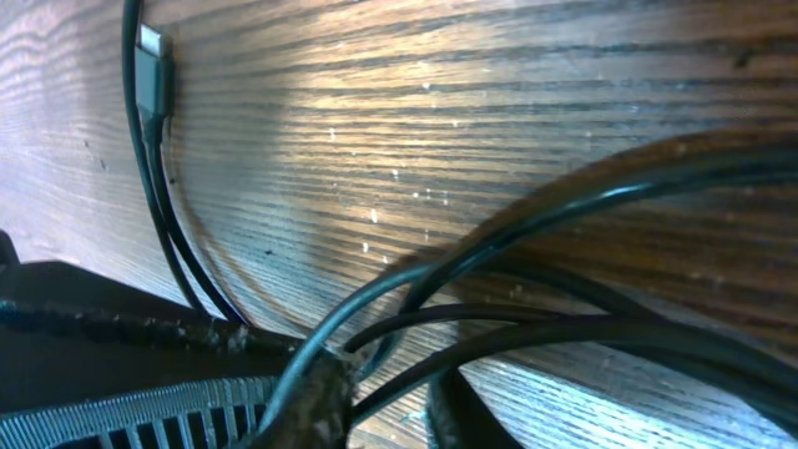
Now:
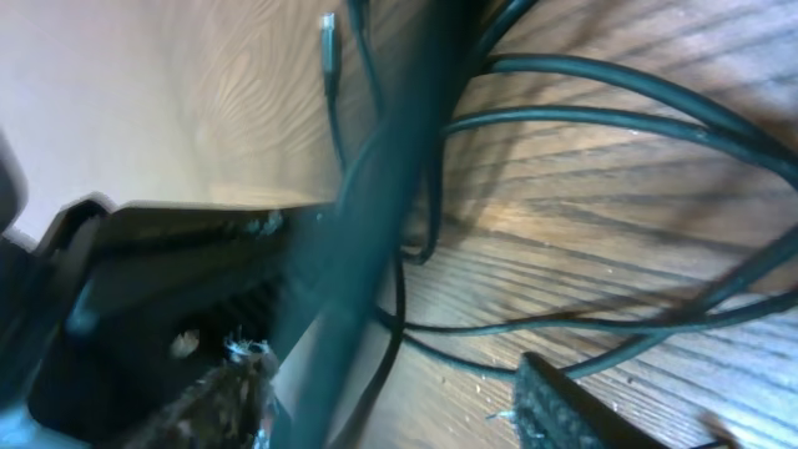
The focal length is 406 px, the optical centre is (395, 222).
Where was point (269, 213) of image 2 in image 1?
moved
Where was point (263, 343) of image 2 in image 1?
moved
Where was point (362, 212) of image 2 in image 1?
moved
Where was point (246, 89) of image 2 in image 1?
out of view
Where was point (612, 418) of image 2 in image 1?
on the gripper
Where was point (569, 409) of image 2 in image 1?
on the gripper
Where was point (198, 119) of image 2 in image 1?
out of view
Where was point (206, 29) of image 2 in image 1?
out of view
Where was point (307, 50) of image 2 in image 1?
out of view
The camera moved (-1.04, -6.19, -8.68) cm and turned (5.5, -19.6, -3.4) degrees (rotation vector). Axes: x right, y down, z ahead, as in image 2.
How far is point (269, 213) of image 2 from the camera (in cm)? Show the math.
In image 1: it moved, so can't triangulate
Depth ≈ 12.8 cm
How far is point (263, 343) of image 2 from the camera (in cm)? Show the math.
In image 1: it moved, so can't triangulate
Depth ≈ 13.0 cm
